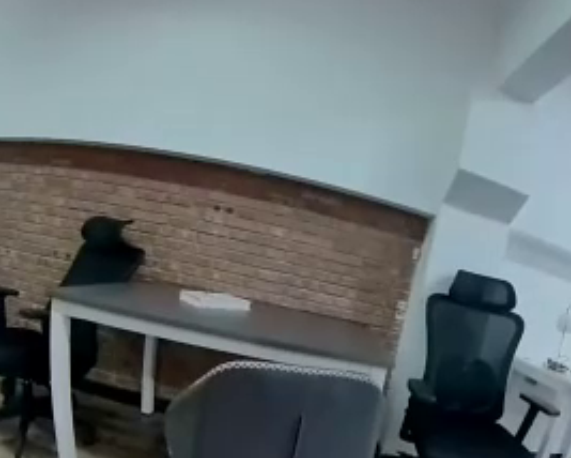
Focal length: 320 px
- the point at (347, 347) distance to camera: 0.98m
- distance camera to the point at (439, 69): 1.66m
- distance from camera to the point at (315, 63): 1.74m
